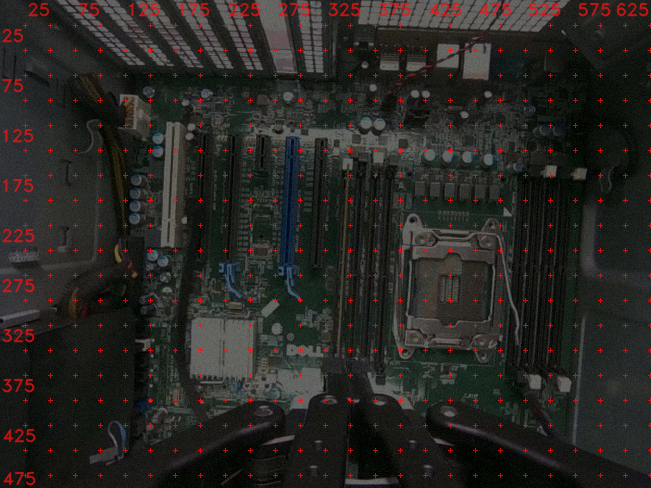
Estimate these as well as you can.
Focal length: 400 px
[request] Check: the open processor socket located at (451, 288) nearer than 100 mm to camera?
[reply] no
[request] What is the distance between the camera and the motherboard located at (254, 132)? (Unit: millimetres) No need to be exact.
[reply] 288 mm
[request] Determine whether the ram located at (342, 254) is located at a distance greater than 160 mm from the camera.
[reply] yes
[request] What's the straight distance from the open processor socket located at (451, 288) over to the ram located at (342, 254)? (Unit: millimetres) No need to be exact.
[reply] 81 mm
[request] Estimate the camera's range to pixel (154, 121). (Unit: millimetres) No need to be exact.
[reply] 289 mm
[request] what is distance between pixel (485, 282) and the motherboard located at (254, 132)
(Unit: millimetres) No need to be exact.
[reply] 197 mm
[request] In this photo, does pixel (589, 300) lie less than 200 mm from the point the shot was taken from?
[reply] no
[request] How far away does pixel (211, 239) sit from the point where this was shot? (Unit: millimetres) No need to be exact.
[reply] 290 mm
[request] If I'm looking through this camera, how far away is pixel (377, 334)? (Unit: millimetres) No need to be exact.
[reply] 284 mm
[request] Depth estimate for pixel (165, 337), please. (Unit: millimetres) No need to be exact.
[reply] 291 mm
